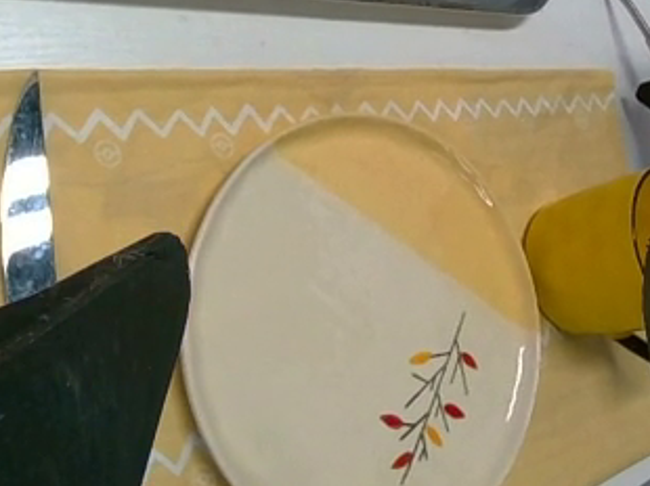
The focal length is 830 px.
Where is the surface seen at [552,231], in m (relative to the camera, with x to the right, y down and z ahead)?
(0.130, -0.006, 0.459)

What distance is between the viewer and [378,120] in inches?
16.46

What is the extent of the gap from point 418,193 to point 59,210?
0.585 ft

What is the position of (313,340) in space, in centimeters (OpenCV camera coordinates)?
(-0.4, 4.4, 38.6)

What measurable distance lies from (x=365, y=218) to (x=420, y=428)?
0.11 meters

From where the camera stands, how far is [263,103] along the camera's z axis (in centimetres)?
39.3

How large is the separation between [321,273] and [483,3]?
0.21m

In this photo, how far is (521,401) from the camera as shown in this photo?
17.50 inches

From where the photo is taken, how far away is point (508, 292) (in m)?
0.46

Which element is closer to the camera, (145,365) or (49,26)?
(145,365)

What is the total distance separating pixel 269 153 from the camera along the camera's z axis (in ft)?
1.27

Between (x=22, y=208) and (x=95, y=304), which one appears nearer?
(x=95, y=304)

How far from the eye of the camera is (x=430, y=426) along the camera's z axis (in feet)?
1.35

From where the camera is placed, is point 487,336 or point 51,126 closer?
point 51,126

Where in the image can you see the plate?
(363, 355)

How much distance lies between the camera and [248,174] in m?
0.38

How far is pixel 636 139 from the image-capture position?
1.820 ft

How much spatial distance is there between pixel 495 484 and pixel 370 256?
13.3 centimetres
